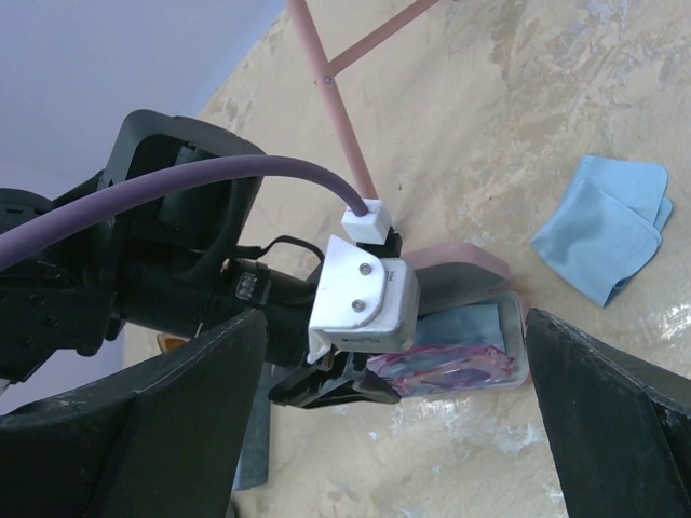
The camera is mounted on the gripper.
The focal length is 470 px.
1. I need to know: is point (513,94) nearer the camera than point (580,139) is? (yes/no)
No
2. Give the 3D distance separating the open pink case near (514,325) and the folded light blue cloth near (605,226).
Roughly 8.8 centimeters
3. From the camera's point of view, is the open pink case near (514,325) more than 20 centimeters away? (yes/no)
Yes
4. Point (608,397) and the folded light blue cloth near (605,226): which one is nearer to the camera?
Point (608,397)
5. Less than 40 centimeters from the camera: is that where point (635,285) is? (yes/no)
Yes
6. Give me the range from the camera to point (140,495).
Roughly 8.3 centimeters
